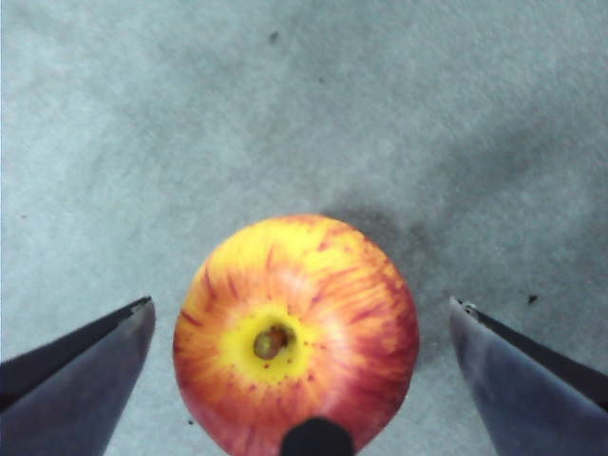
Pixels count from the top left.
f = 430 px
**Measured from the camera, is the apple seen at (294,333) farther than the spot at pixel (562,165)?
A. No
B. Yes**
A. No

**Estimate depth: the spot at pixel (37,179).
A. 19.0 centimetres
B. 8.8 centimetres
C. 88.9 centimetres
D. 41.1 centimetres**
A. 19.0 centimetres

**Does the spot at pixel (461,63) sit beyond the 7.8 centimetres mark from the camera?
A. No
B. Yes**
B. Yes

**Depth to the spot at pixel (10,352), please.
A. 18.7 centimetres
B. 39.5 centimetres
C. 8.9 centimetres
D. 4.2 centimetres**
A. 18.7 centimetres

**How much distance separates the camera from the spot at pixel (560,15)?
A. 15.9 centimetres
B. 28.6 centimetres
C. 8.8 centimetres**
A. 15.9 centimetres

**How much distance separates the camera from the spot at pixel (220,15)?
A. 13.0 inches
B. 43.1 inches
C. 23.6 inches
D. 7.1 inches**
D. 7.1 inches

